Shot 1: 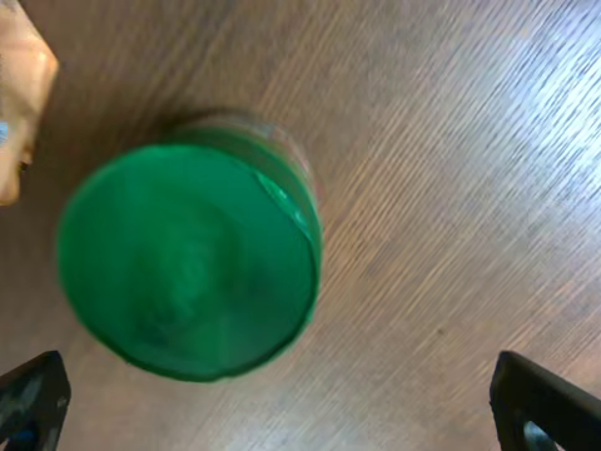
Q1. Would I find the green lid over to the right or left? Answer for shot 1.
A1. left

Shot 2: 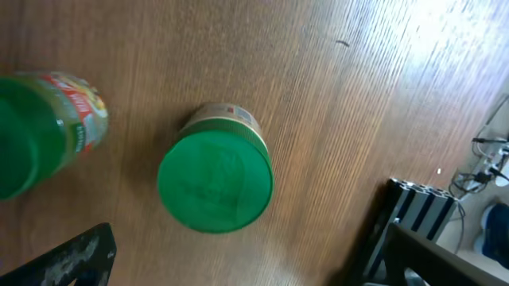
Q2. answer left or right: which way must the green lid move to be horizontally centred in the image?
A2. right

